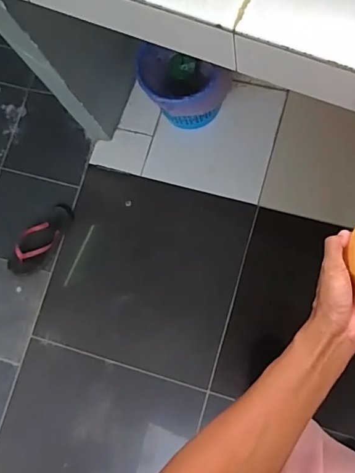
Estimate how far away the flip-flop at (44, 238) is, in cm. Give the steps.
Edges: (70, 207), (10, 270)
Physical size ≈ 29.0 cm
Size in the image = √((70 - 10)² + (270 - 207)²) = 87 px
Focal length ≈ 450 px
Depth = focal length × physical size / size in the image = 450 × 29.0 / 87 = 150.0 cm
